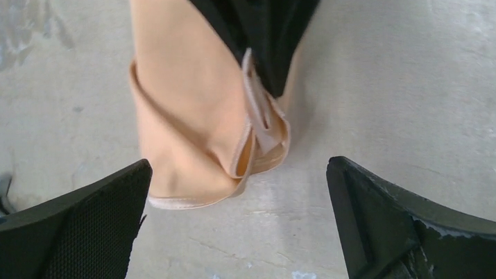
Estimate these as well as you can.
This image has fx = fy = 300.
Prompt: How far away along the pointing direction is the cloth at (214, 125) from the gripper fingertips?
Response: 5.3 centimetres

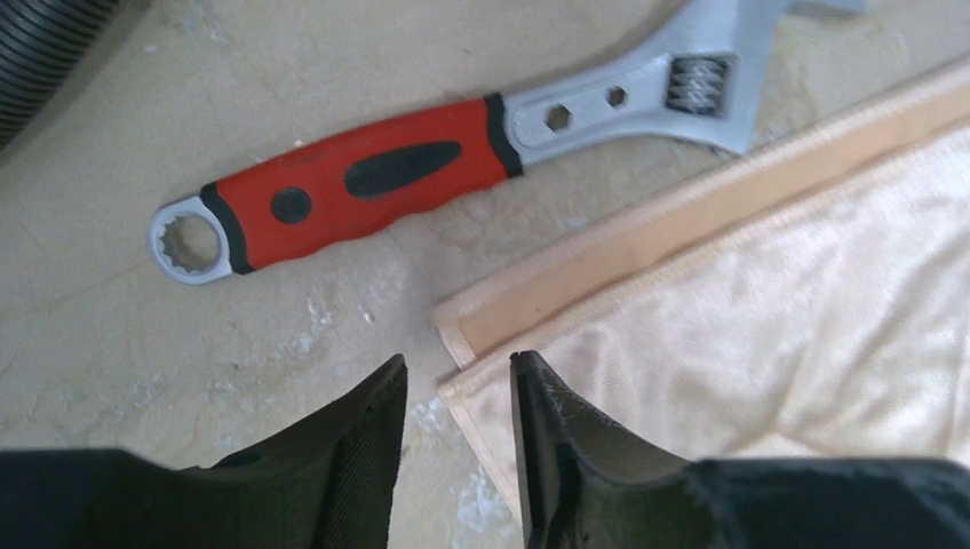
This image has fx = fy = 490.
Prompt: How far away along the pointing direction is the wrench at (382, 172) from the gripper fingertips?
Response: 5.5 centimetres

